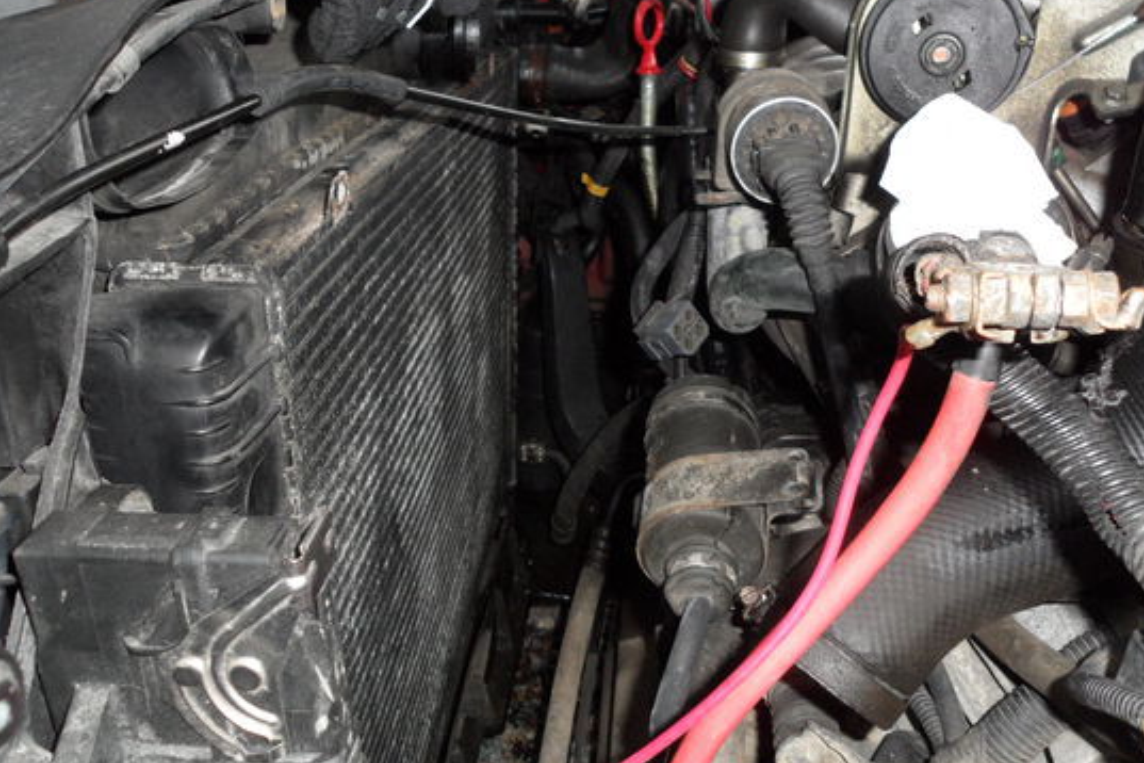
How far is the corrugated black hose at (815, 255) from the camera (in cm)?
57.0
